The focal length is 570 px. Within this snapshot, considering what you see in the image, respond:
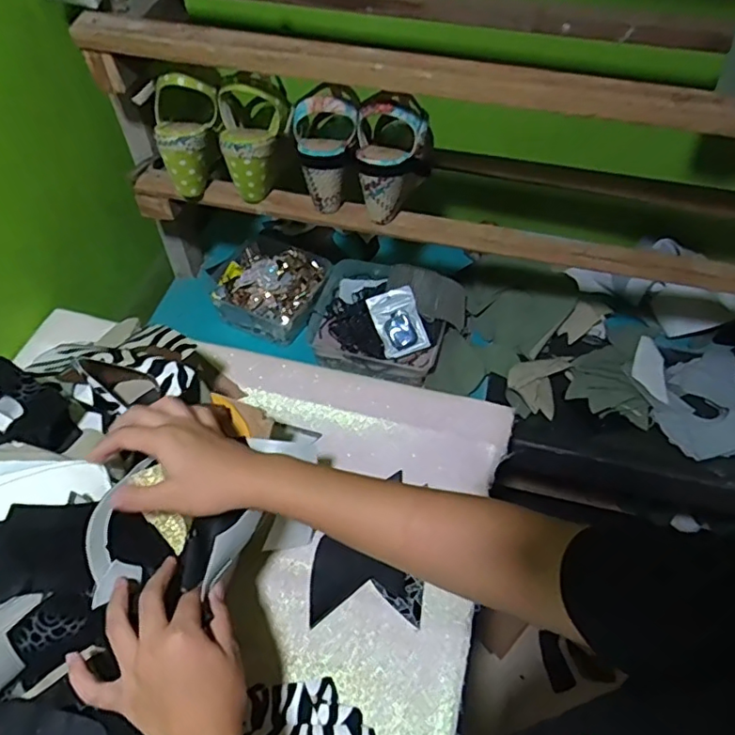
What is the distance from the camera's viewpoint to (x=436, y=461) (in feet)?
2.131

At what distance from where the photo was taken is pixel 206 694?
0.369m

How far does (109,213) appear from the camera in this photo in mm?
825

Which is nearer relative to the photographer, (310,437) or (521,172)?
(310,437)

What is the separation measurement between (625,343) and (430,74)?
538mm

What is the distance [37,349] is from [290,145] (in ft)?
1.321

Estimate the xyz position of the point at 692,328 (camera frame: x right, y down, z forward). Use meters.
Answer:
(0.520, -0.063, 0.908)

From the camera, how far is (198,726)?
0.357 meters

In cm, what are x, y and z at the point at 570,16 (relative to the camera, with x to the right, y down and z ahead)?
(23.7, -41.0, 66.3)

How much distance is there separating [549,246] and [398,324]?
245 mm

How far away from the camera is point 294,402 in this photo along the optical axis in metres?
0.687

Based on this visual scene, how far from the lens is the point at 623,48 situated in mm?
602

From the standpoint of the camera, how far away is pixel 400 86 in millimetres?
570

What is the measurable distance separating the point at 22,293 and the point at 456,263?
67.2 cm

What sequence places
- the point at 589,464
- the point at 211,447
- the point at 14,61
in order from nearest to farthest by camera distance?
the point at 211,447, the point at 14,61, the point at 589,464

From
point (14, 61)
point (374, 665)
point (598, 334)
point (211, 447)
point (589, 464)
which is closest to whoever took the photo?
point (211, 447)

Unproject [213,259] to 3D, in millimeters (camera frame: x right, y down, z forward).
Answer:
(-273, -191, 1007)

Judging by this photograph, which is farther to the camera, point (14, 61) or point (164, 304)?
point (164, 304)

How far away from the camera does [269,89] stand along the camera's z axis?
25.37 inches

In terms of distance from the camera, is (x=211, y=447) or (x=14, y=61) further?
(x=14, y=61)

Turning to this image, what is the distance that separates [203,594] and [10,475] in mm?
177

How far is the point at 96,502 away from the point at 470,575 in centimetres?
28.4

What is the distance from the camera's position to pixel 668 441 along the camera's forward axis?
31.48 inches
